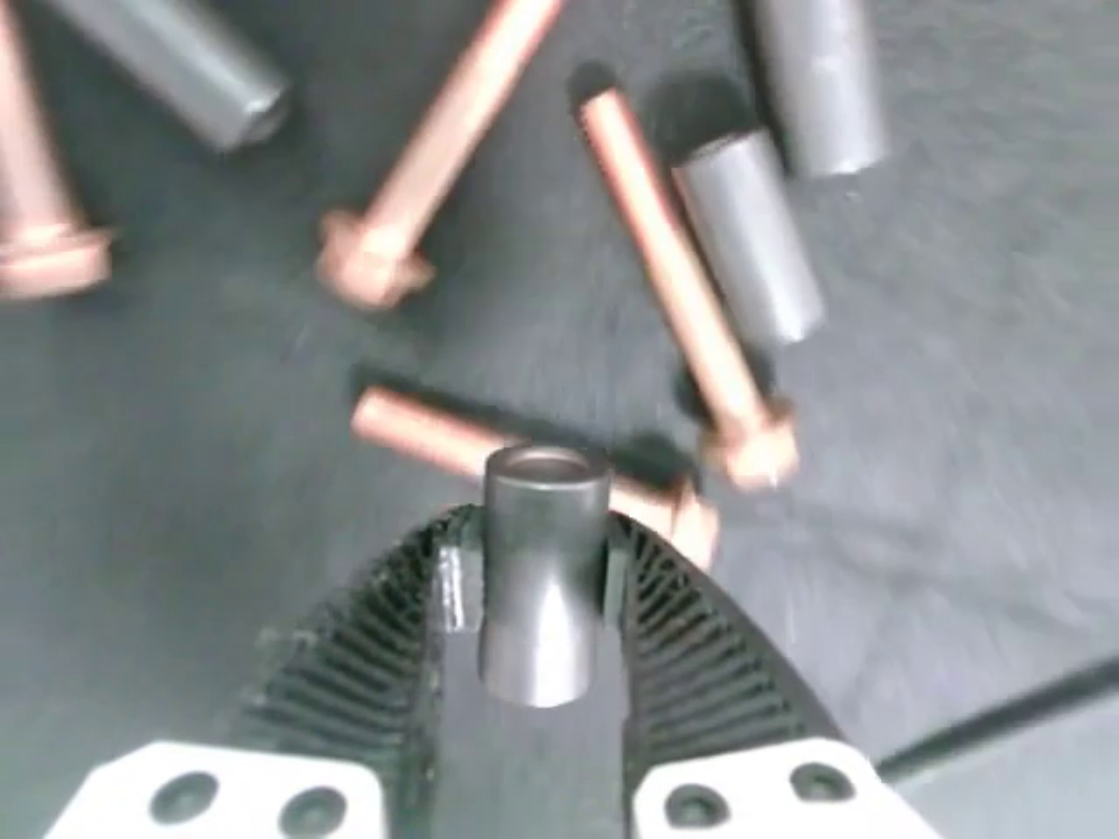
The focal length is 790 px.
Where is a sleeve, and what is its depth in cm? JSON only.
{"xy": [542, 602], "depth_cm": 11.7}
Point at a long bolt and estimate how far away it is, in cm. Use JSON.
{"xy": [674, 282], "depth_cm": 15.0}
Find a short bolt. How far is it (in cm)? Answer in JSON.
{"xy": [411, 430], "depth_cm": 16.5}
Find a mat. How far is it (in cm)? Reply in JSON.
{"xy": [210, 404], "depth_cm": 17.6}
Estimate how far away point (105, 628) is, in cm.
20.2
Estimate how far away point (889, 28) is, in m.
0.14
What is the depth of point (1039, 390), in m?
0.17
